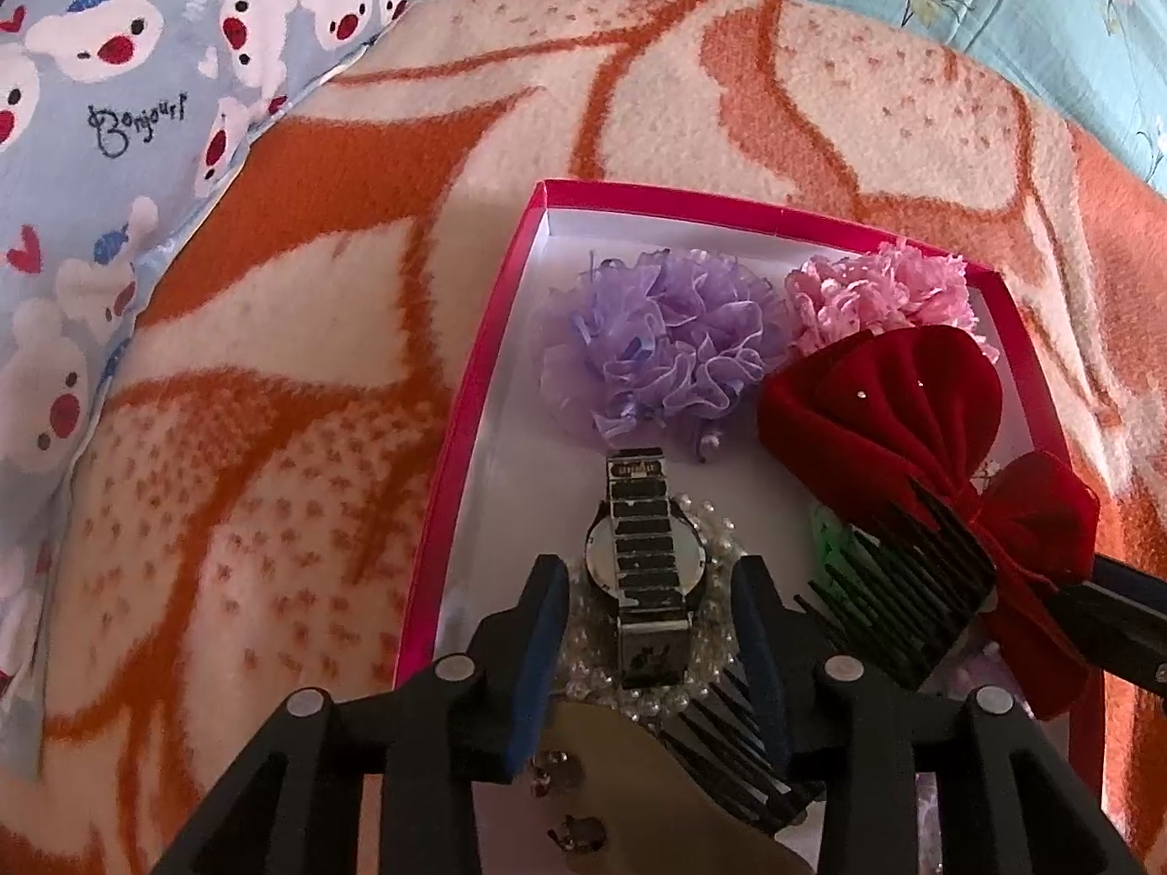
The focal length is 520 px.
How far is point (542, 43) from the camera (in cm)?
24.5
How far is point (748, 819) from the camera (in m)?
0.106
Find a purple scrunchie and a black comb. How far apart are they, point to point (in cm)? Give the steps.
Purple scrunchie: pixel (665, 357), depth ≈ 14.2 cm
Black comb: pixel (901, 601), depth ≈ 11.7 cm
Offset across the image ≈ 8.8 cm
Depth offset = 14.2 - 11.7 = 2.5 cm
Total distance = √(offset across the image² + depth offset²) = √(8.8² + 2.5²) = 9.1 cm
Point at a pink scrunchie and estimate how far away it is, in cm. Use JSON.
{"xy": [876, 290], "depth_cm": 15.8}
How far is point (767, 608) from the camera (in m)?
0.096
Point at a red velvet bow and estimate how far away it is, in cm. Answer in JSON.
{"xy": [893, 408], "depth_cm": 13.6}
